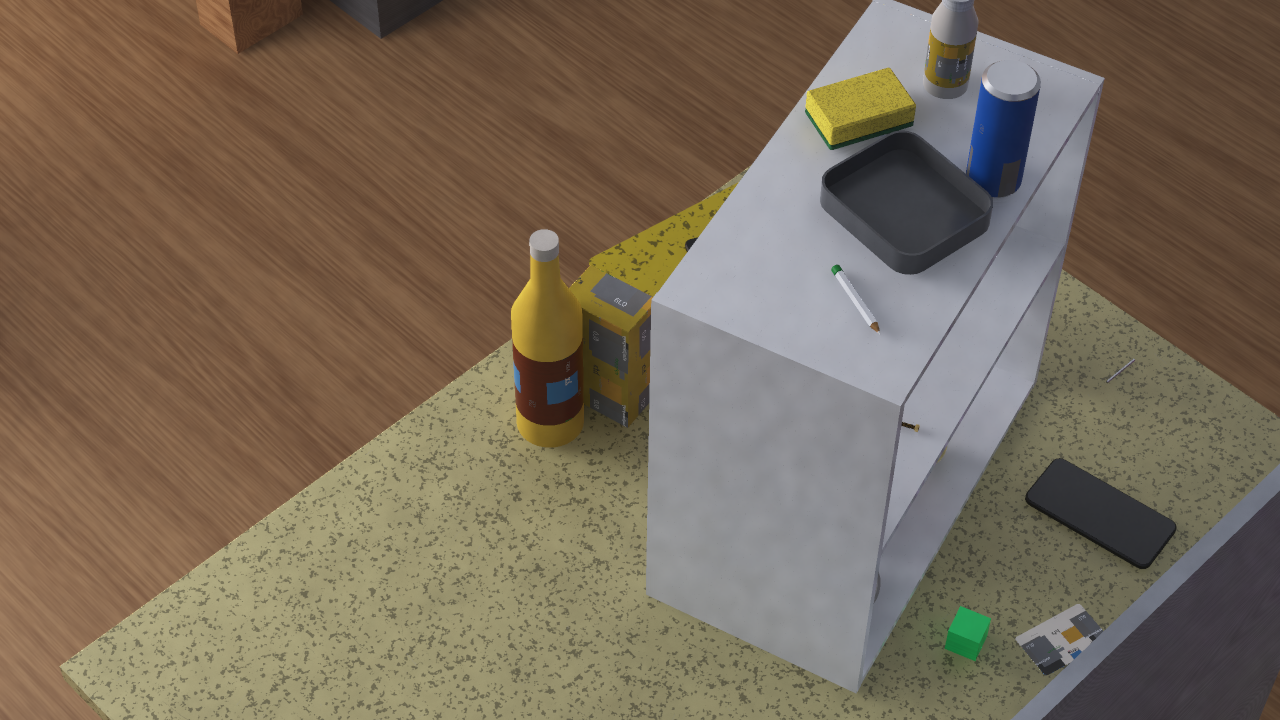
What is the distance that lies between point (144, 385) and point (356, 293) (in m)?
0.356

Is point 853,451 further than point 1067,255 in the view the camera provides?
No

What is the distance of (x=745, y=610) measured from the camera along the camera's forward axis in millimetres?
2375

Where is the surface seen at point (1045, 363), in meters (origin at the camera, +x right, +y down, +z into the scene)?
(0.467, 0.004, 2.662)

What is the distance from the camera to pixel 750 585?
7.668ft

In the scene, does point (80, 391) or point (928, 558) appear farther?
point (80, 391)

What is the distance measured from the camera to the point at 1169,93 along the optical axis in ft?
12.782

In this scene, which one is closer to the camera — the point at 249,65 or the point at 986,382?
the point at 986,382

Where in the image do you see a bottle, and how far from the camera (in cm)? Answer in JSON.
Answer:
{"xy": [547, 351], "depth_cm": 244.9}

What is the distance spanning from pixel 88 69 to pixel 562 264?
92.1 centimetres

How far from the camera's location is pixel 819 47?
155.93 inches

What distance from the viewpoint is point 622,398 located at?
256.2 centimetres

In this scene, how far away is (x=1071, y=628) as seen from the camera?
2.431 metres

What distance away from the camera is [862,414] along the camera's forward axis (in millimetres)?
2047

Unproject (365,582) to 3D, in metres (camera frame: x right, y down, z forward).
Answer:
(-0.292, 0.237, 2.461)

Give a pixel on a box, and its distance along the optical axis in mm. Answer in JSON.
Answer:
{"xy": [614, 345], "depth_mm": 2500}

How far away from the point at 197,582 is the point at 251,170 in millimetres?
1422

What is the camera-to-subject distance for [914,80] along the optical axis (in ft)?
7.455

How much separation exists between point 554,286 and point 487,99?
1.518 m
